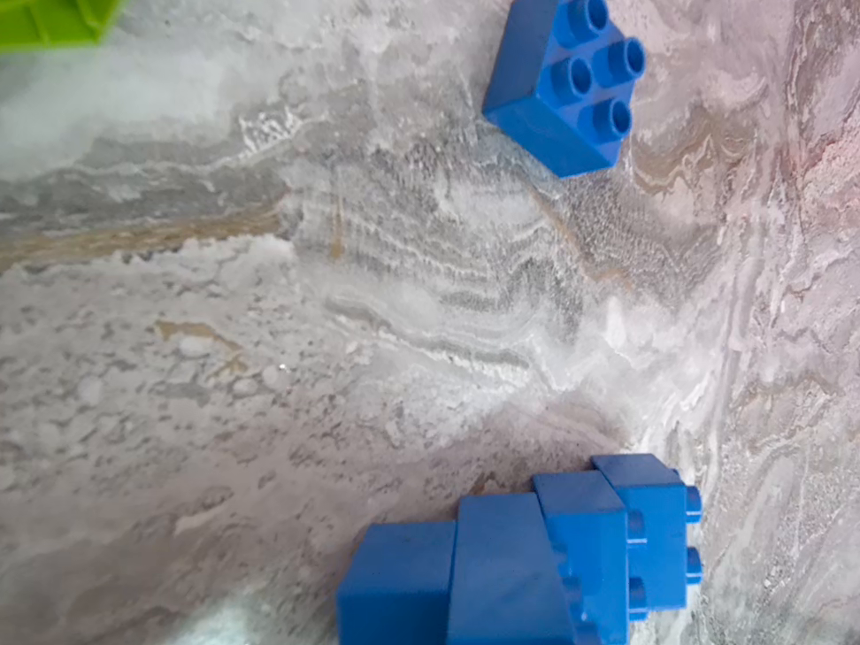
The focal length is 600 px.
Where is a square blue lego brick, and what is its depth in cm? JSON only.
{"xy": [567, 67], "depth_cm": 13.5}
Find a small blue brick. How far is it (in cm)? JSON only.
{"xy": [586, 513], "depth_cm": 13.5}
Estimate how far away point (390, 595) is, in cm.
10.4
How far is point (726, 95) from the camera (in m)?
0.231
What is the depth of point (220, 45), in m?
0.107
